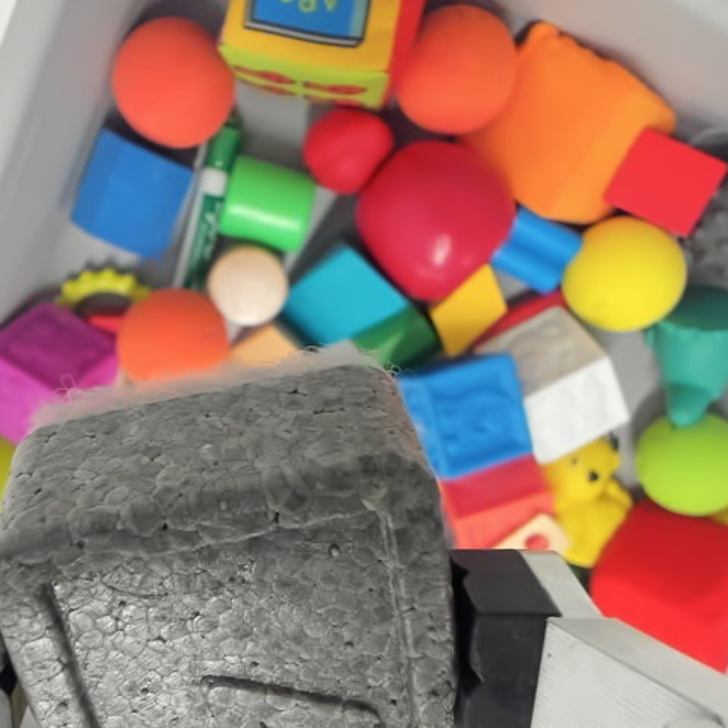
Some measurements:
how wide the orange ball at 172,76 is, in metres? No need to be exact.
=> Roughly 0.06 m.
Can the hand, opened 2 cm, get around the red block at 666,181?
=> No.
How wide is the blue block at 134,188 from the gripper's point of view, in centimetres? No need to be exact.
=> Probably around 5 cm.
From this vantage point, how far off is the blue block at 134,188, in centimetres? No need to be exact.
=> Around 38 cm.
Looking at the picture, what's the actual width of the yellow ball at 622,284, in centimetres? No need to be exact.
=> 6 cm wide.
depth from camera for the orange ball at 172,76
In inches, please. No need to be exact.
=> Roughly 15 in from the viewpoint.
